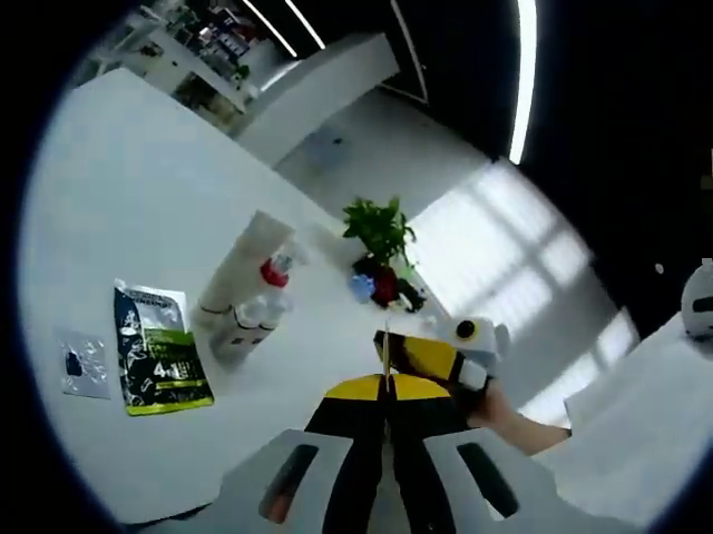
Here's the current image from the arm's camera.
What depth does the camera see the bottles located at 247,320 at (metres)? 0.23 meters
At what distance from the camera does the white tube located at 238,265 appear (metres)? 0.23 meters
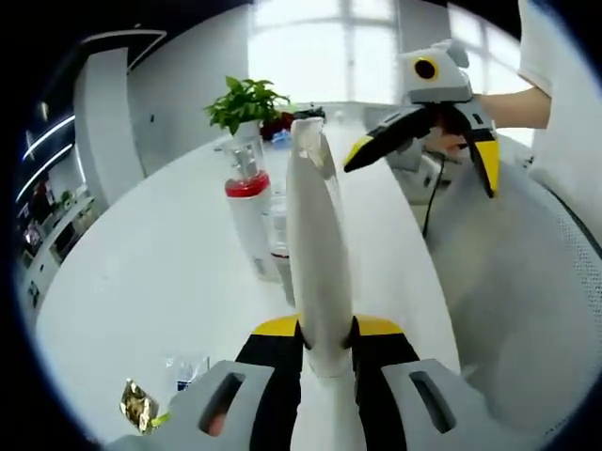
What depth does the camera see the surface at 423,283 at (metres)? 0.23 meters
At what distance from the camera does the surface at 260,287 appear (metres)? 0.23 meters
